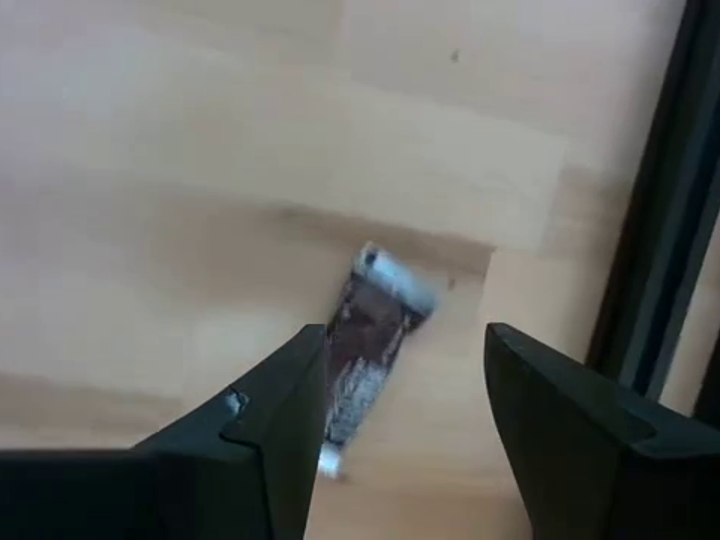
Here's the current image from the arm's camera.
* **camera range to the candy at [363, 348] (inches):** 6.9
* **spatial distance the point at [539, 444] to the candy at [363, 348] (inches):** 3.9
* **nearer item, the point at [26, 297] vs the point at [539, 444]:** point at [539, 444]
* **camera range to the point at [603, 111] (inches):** 6.8
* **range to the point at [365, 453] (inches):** 7.5
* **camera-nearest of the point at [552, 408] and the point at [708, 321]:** point at [552, 408]
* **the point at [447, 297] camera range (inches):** 7.1
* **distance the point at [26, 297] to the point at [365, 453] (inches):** 5.2
